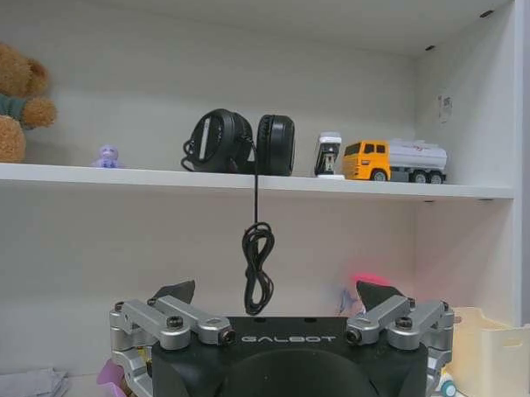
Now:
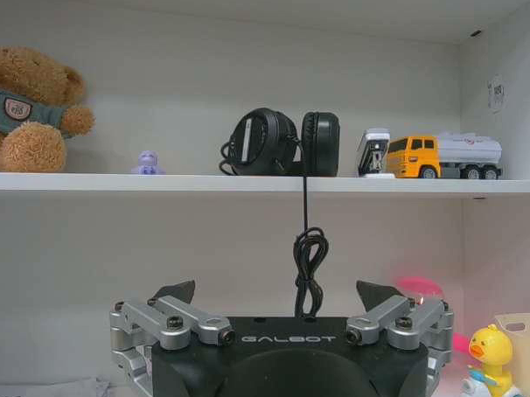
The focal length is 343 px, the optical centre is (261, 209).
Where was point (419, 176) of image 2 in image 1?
[370, 178]
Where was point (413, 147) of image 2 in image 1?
[365, 151]
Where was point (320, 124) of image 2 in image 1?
[274, 126]
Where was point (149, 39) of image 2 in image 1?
[116, 36]
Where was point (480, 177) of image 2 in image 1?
[427, 181]
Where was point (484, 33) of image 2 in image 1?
[437, 48]
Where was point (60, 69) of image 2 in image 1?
[23, 61]
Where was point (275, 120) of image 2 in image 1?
[232, 120]
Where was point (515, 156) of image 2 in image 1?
[459, 163]
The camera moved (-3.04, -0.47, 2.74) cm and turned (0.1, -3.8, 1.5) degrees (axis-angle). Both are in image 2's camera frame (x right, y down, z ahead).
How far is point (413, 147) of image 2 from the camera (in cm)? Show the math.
Match in image 1: (365, 151)
Lens distortion: small
Corrected for the turn = (365, 151) rotated by (-0.1, 3.8, -1.5) degrees = (389, 147)
Shift in x = 389 - 413 = -24 px
Pixels from centre = 389 - 261 = 128 px
Depth = (focal length * move right - pixels from centre * move ahead) / shift = (343 * (-3.04) - 128 * 2.74) / (-24) = (-1042.72 - 350.72) / (-24) = -1393.44 / (-24) = 58.1 cm
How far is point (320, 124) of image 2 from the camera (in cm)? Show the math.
Match in image 1: (274, 126)
Lens distortion: small
Corrected for the turn = (274, 126) rotated by (-0.1, 3.8, -1.5) degrees = (295, 126)
Shift in x = 295 - 320 = -25 px
Pixels from centre = 295 - 261 = 34 px
Depth = (focal length * move right - pixels from centre * move ahead) / shift = (343 * (-3.04) - 34 * 2.74) / (-25) = (-1042.72 - 93.16) / (-25) = -1135.88 / (-25) = 45.4 cm
